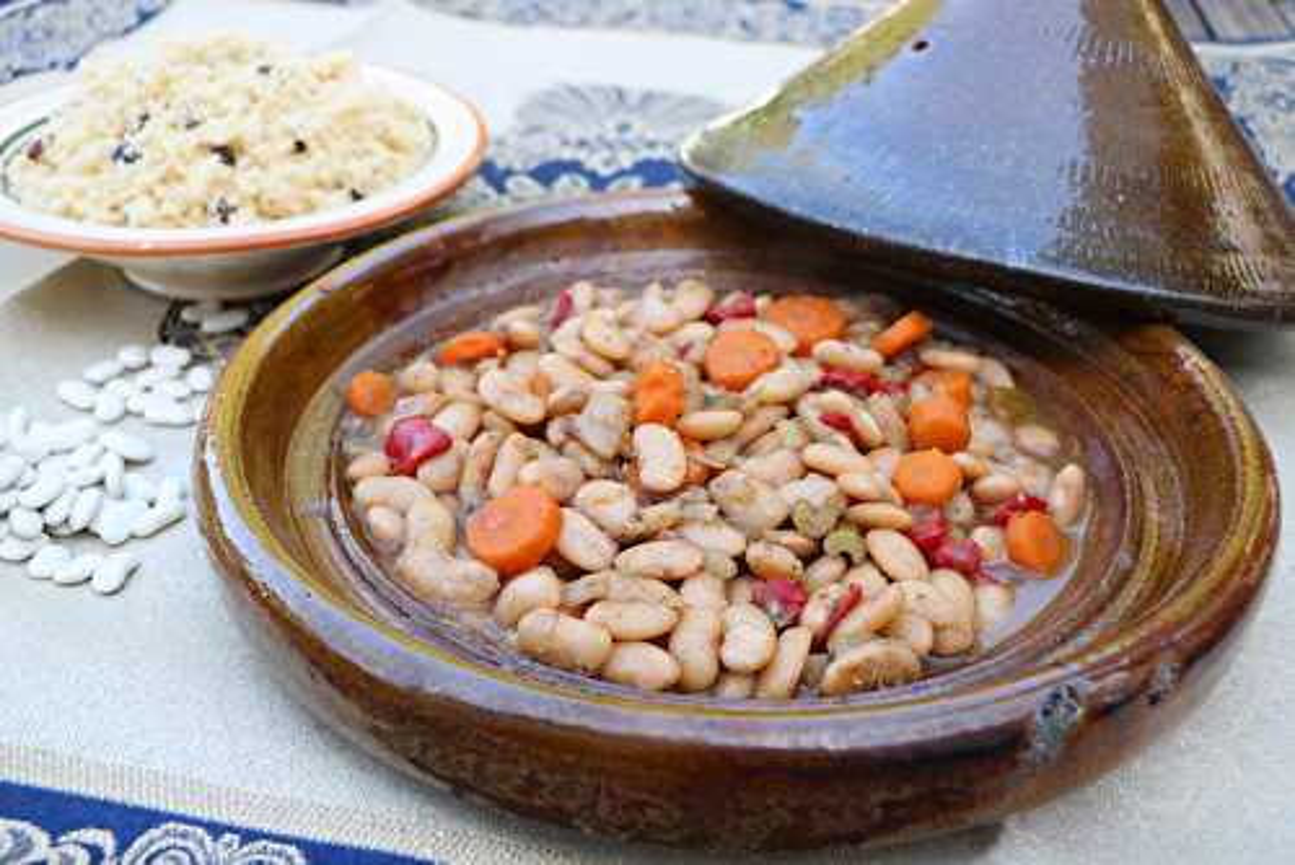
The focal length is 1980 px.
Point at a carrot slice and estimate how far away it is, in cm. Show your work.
Position in the image: (514, 529)
Edge pixels: (472, 552), (558, 506)
Apparent size = √((558 - 472)² + (552 - 506)²) = 98 px
Actual size ≈ 2.6 cm
Distance from the camera = focal length × actual size / apparent size = 1980 × 2.6 / 98 = 52.5 cm
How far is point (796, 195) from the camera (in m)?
0.65
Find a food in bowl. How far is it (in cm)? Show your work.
Position in the image: (716, 488)
Edge pixels: (348, 462), (1083, 514)
Apparent size = √((1083 - 348)² + (514 - 462)²) = 737 px
Actual size ≈ 20.7 cm
Distance from the camera = focal length × actual size / apparent size = 1980 × 20.7 / 737 = 55.6 cm
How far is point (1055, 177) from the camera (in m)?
0.62
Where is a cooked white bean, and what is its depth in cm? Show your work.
Position in the image: (871, 669)
Edge pixels: (819, 685), (915, 656)
Apparent size = √((915 - 819)² + (685 - 656)²) = 100 px
Actual size ≈ 2.5 cm
Distance from the camera = focal length × actual size / apparent size = 1980 × 2.5 / 100 = 49.5 cm
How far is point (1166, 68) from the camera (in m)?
0.64
